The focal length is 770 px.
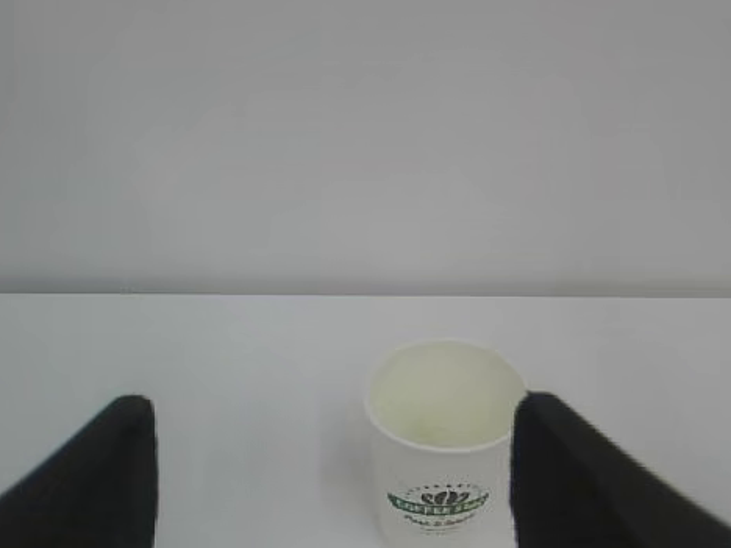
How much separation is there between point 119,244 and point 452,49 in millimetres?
320

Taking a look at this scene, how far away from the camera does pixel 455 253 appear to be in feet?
2.225

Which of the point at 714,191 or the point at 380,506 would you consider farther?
the point at 714,191

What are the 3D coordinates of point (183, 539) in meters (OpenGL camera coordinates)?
(-0.110, -0.160, -0.466)

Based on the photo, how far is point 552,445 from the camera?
0.336ft

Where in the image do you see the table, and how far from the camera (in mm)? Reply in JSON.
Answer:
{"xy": [10, 353], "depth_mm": 581}

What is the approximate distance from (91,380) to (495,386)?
0.303 meters

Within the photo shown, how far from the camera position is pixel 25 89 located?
0.557 meters

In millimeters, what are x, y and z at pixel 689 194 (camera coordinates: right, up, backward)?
(266, 66, -653)

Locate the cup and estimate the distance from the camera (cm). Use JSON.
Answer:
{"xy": [444, 450], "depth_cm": 38.3}

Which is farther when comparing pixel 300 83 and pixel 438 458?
pixel 300 83

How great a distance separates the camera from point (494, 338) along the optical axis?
2.070 feet

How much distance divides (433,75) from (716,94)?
21.5 centimetres

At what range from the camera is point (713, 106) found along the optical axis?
60.3 cm

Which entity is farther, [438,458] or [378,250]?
[378,250]

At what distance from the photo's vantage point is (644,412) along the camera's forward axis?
1.894 ft

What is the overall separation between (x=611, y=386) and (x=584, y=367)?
0.025 metres

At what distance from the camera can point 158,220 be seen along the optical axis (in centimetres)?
63.7

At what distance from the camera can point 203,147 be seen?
59.7 centimetres
